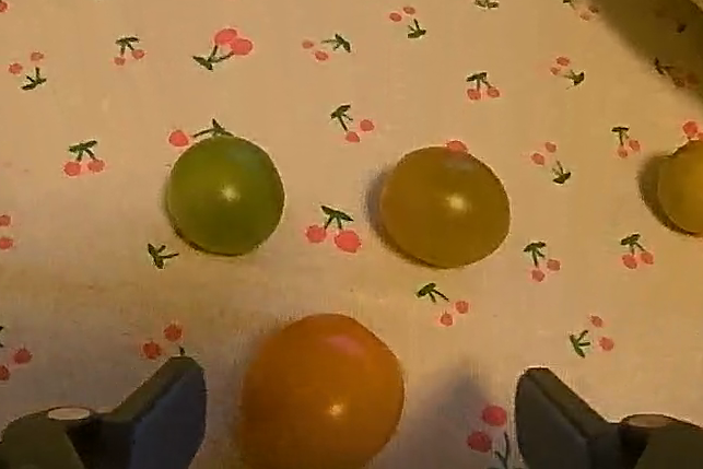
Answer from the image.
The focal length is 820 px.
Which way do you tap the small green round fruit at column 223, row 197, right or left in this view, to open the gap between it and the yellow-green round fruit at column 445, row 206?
left

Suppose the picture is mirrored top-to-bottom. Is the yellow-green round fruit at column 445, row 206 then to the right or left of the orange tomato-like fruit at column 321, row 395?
right

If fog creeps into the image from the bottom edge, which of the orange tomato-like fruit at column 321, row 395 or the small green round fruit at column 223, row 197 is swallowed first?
the orange tomato-like fruit

